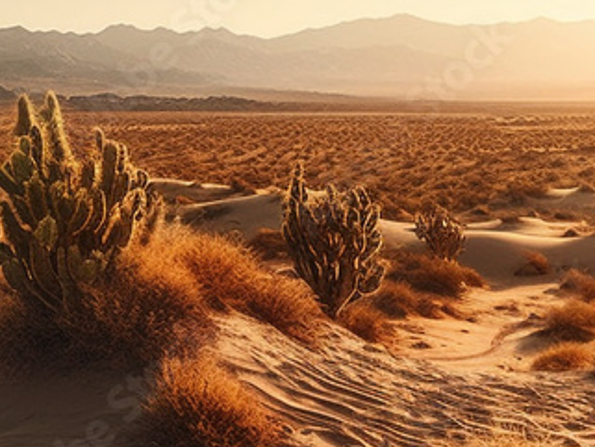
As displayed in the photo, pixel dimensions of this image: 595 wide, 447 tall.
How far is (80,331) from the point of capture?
757 centimetres

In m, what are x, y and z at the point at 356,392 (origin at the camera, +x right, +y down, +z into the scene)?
(0.60, 1.72, 8.04)

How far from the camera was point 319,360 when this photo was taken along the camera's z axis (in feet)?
28.5

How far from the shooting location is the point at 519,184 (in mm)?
31830

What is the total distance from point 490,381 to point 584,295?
7.10 m

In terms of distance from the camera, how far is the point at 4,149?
131 ft

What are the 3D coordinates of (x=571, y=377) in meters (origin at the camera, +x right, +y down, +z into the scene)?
(3.34, 1.90, 9.81)

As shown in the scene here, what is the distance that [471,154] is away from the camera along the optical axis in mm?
45614

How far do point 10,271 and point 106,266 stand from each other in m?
0.94

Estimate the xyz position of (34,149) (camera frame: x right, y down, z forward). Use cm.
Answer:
(-262, -70, 818)

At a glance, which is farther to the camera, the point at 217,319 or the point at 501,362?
the point at 501,362

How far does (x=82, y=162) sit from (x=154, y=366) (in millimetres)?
2959

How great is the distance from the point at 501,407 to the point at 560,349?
2725 mm

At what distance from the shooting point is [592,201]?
29.0m

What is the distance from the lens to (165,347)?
745 centimetres

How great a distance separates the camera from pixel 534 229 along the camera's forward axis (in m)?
23.0

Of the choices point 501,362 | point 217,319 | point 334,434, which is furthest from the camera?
point 501,362

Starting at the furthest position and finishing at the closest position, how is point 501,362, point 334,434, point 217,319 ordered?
point 501,362
point 217,319
point 334,434

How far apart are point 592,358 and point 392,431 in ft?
14.4

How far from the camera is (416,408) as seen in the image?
788 cm

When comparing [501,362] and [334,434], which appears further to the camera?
[501,362]

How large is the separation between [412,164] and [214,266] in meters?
33.1

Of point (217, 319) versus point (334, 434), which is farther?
point (217, 319)
